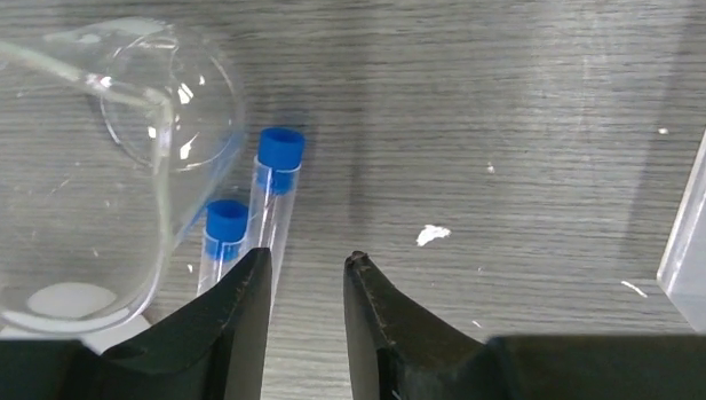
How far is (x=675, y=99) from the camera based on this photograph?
0.135 m

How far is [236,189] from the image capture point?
0.505ft

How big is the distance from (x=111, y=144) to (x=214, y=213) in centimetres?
4.0

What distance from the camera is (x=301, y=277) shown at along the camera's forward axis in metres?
0.167

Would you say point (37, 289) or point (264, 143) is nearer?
point (264, 143)

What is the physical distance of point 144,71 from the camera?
13.8 centimetres

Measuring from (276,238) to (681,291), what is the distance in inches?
4.96

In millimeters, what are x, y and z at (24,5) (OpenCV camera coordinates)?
(-94, -56, 134)

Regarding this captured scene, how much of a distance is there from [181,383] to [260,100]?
0.104 metres

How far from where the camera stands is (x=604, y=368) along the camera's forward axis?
0.112 feet

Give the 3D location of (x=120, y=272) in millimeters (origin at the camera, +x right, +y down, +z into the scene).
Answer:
(-84, 26, 172)

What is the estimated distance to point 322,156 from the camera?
5.83 inches

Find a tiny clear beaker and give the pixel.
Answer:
(30,173)

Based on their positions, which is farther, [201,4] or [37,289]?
[37,289]

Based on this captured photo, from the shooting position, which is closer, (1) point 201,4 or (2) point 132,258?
(1) point 201,4

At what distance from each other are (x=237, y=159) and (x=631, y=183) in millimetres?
114

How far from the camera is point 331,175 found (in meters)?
0.151

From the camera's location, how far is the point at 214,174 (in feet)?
0.492
